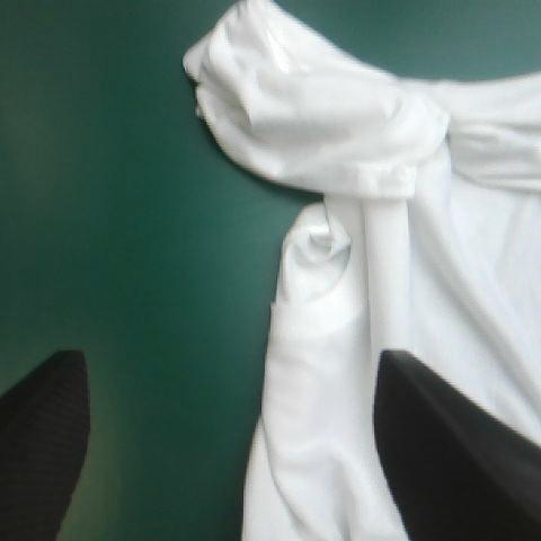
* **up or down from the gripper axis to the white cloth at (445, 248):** Down.
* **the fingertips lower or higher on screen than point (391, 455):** Higher.
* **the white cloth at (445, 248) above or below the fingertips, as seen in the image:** Above.
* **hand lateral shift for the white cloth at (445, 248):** Right: 14cm.
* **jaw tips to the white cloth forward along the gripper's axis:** 25cm.
